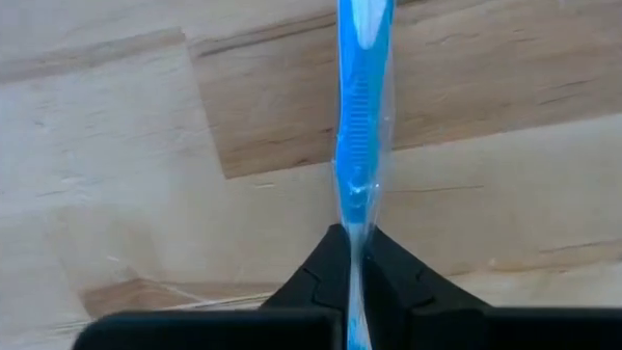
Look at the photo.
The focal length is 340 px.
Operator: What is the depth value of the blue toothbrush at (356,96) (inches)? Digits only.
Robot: 3.6
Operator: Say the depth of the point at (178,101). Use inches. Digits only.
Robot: 4.0
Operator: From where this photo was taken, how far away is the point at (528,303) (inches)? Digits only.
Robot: 4.9
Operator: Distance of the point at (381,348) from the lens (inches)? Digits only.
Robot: 2.9
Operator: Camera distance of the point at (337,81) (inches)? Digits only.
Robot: 3.9
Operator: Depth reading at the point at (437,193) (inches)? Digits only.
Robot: 4.3
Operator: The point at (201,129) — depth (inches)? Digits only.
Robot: 4.1
